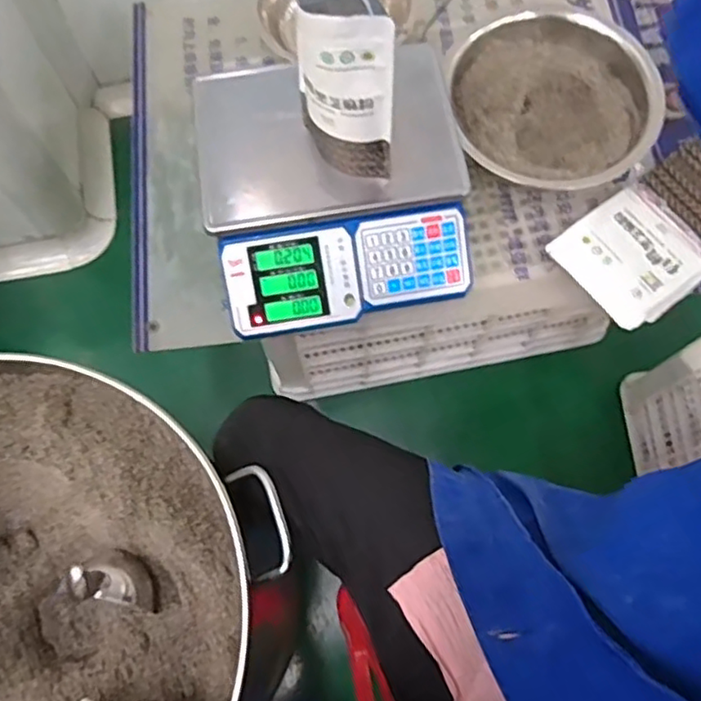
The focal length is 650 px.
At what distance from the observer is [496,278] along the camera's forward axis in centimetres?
83.5

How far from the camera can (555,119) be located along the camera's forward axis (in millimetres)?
819

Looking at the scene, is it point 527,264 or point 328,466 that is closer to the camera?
point 328,466

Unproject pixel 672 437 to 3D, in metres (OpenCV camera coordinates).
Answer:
(0.486, 0.131, 0.975)

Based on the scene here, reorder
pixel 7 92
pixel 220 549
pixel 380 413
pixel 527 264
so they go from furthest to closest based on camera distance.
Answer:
pixel 380 413 > pixel 7 92 > pixel 527 264 > pixel 220 549

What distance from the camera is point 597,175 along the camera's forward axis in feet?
2.535

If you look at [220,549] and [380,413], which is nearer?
[220,549]

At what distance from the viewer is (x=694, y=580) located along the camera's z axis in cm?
34.3

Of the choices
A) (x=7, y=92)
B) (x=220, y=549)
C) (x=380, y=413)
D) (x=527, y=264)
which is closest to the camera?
(x=220, y=549)

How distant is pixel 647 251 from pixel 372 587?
530mm

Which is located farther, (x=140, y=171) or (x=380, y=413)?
(x=380, y=413)

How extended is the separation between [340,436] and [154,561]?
207 mm

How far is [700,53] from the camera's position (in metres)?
0.441

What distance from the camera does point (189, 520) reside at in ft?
1.915

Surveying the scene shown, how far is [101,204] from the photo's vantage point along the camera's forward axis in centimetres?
125.5

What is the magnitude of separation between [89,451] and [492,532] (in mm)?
356

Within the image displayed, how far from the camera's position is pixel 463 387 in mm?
1222

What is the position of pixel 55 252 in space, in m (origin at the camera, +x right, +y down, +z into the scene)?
(-0.559, -0.185, 1.225)

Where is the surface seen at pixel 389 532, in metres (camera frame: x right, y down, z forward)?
(0.034, 0.160, 0.568)

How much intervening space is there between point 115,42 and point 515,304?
0.870 m

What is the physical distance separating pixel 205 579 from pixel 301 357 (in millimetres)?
450

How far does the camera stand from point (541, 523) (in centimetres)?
53.1

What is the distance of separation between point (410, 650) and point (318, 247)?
43.0 centimetres
